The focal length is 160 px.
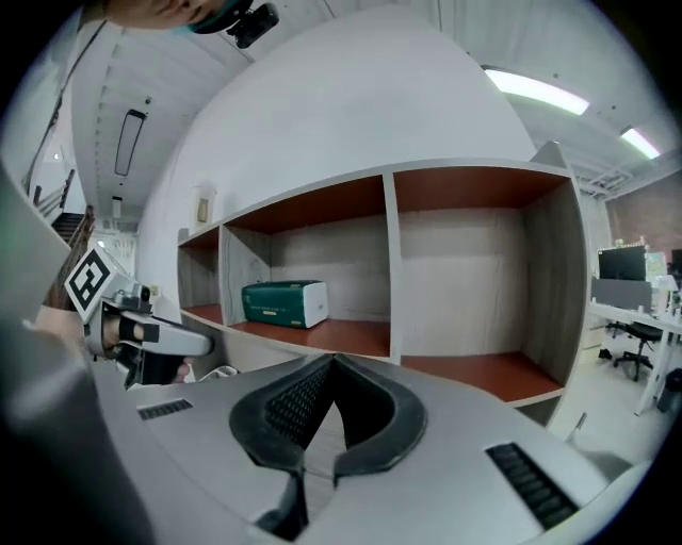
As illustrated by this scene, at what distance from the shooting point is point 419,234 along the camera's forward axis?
26.0 cm

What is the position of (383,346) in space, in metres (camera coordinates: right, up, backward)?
(0.054, -0.095, -0.191)

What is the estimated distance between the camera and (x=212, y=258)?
0.489 meters

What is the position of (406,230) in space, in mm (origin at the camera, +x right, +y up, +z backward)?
(116, 73, -268)

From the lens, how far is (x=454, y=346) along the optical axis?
0.782 feet

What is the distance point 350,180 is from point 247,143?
0.514 m

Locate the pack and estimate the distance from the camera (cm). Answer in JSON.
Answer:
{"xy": [280, 302], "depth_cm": 27.0}

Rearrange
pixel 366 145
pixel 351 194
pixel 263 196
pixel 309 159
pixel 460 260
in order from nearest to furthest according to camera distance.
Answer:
pixel 351 194, pixel 460 260, pixel 366 145, pixel 309 159, pixel 263 196

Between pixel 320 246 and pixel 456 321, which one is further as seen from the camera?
pixel 320 246

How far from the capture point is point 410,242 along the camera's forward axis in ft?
0.874

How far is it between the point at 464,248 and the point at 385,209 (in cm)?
15.2

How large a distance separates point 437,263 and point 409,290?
0.066m

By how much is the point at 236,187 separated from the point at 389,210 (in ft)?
1.657

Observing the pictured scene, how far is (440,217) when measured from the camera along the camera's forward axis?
0.244 m

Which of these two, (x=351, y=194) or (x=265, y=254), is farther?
(x=265, y=254)

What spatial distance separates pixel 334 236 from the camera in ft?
1.064

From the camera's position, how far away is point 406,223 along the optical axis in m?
0.267

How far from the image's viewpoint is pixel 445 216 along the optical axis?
24.1 centimetres
